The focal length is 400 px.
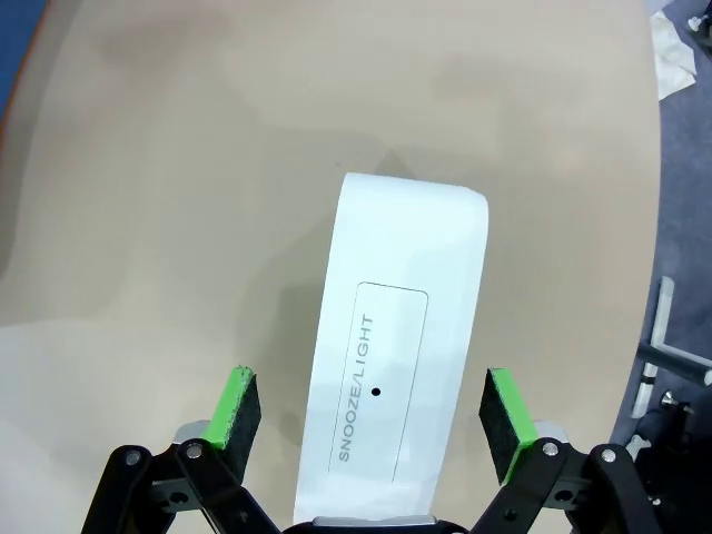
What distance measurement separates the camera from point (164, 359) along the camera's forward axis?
0.617ft

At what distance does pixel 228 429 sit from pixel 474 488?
155 millimetres

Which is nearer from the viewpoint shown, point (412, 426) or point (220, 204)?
point (412, 426)

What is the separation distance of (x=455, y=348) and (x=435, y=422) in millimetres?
24

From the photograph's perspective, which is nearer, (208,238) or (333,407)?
(333,407)

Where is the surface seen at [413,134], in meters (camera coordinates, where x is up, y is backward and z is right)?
(0.068, -0.186, 0.027)

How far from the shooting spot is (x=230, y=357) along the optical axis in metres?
0.189

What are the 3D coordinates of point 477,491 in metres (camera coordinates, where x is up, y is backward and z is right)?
(-0.119, -0.194, 0.067)

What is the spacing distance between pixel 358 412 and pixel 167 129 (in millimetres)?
166

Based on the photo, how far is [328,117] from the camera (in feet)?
0.607

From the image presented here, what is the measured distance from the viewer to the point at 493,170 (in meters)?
0.188

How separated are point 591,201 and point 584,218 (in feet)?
0.035

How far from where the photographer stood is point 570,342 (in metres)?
0.192

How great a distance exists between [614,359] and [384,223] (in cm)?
16.9

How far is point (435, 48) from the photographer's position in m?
0.184

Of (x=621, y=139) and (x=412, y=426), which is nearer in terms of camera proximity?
(x=412, y=426)

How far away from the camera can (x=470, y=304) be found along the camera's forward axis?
0.118m

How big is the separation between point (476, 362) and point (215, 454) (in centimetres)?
13.9

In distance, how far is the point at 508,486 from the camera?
0.081m

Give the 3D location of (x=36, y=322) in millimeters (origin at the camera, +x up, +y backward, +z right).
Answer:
(-28, -186, -191)

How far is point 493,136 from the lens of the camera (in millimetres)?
187
